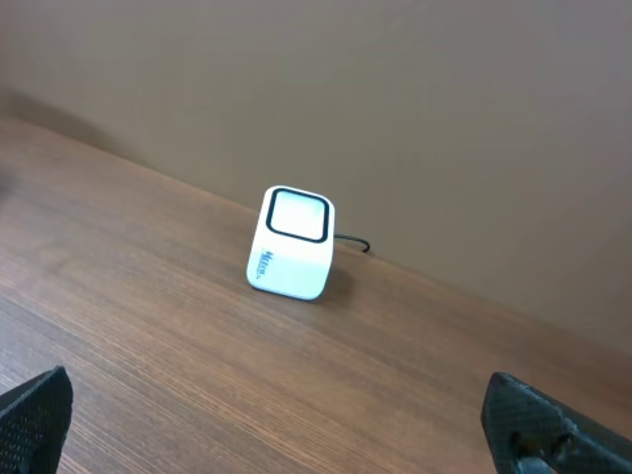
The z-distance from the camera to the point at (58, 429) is 3 inches.
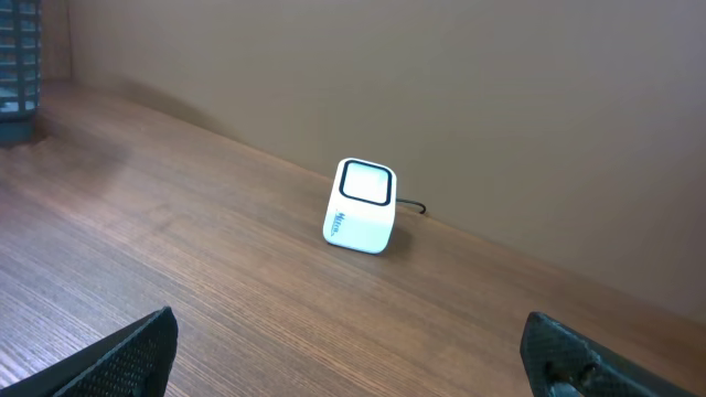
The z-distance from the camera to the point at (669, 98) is 18 inches.
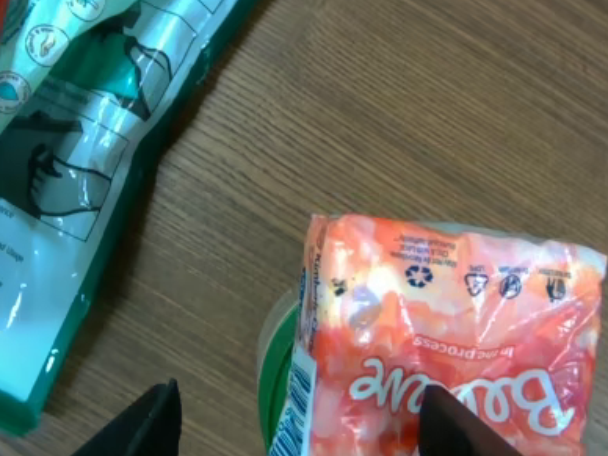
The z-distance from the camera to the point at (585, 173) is 8 inches.
